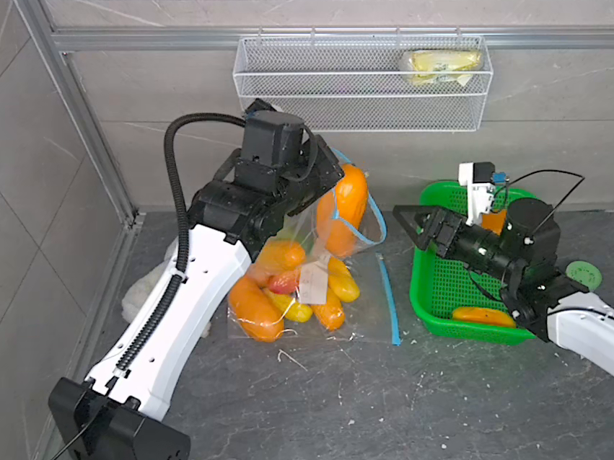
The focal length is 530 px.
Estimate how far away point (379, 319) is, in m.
0.976
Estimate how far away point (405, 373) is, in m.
0.969
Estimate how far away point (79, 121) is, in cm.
104.5
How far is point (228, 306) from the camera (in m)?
0.971
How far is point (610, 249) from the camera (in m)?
1.169
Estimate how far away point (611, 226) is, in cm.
121.1
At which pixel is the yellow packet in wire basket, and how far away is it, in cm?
(418, 60), 87.3 cm
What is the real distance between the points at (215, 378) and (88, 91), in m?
0.613
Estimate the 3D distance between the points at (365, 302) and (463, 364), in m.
0.226
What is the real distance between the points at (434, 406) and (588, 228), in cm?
58.5
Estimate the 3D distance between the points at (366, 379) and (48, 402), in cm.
59.1
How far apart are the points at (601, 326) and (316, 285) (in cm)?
52.7
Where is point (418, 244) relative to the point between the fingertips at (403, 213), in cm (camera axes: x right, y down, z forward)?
1.2, 4.9, -7.7
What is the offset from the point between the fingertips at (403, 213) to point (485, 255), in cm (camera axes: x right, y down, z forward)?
10.4, 6.5, -8.5
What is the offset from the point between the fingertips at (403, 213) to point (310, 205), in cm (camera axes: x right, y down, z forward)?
-13.4, -0.3, -10.2
